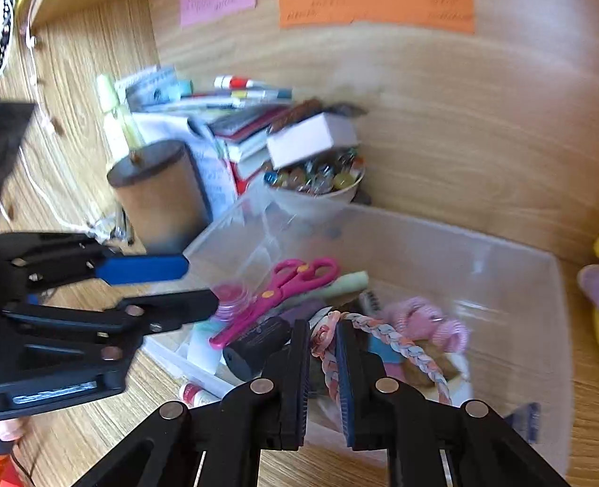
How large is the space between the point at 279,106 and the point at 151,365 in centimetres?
28.7

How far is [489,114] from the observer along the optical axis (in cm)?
21.4

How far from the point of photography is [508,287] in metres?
0.185

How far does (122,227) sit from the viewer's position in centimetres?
36.6

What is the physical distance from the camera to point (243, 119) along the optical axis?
10.84 inches

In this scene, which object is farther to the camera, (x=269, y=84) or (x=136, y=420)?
(x=269, y=84)

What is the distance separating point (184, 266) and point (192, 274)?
2.9cm

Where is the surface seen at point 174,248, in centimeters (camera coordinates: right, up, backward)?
(-13.6, -0.5, -29.7)

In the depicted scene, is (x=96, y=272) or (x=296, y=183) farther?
(x=296, y=183)

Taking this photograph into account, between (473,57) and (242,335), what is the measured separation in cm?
29.8

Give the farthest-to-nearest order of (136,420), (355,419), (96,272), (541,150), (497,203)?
(497,203) > (541,150) > (136,420) > (96,272) > (355,419)

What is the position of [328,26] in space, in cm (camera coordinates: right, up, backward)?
(2.6, 23.0, -24.5)

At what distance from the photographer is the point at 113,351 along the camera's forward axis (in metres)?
0.084

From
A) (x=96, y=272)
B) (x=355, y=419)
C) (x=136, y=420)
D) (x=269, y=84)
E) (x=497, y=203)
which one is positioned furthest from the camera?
(x=269, y=84)

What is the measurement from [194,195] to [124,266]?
162mm

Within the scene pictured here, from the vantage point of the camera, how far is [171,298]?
127 millimetres

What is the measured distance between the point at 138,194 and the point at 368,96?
25.1 centimetres

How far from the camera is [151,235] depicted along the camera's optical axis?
0.282 metres

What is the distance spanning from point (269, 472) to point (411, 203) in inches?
11.93

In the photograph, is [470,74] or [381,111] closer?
[470,74]

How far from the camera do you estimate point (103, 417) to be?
6.82 inches

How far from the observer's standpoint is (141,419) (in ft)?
0.574

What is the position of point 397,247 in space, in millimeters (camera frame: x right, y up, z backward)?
(76, -2, -219)
